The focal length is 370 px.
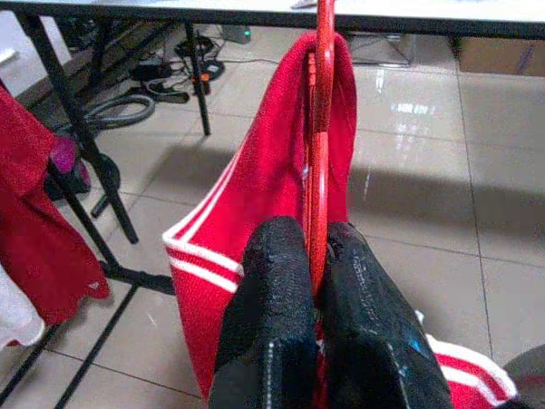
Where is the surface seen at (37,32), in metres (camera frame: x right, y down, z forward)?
(-0.428, -0.314, 0.671)

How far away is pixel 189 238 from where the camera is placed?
0.385 ft

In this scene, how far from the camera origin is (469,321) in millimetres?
902

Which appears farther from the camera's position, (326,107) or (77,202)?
(77,202)

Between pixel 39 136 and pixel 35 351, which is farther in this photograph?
pixel 35 351

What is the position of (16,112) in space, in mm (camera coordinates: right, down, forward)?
(-368, -132, 529)

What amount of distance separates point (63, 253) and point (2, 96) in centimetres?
32.4

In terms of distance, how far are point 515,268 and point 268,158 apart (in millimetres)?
1103

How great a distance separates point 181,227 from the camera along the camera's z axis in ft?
0.397

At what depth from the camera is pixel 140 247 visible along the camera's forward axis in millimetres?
1126

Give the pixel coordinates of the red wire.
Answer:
(320, 125)

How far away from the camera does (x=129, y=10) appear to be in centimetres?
55.0

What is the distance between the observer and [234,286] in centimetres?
10.2

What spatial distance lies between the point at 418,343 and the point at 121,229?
1.229 m

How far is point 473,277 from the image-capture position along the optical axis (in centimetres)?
97.9

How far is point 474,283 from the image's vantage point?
966mm

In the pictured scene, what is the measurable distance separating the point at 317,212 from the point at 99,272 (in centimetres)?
84.1

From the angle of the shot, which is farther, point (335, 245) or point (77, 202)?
point (77, 202)
